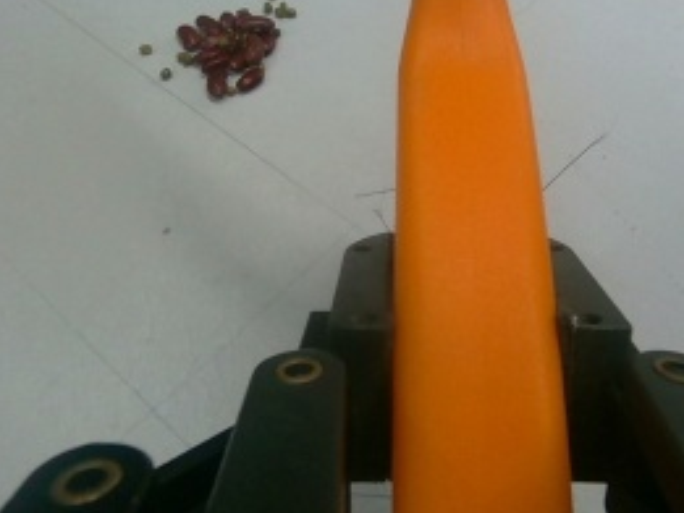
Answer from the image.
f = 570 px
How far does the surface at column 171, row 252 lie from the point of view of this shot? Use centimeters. 21.3 cm
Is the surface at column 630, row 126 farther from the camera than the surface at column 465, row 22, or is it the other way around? The surface at column 630, row 126
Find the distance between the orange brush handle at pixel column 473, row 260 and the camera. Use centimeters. 8.2 cm
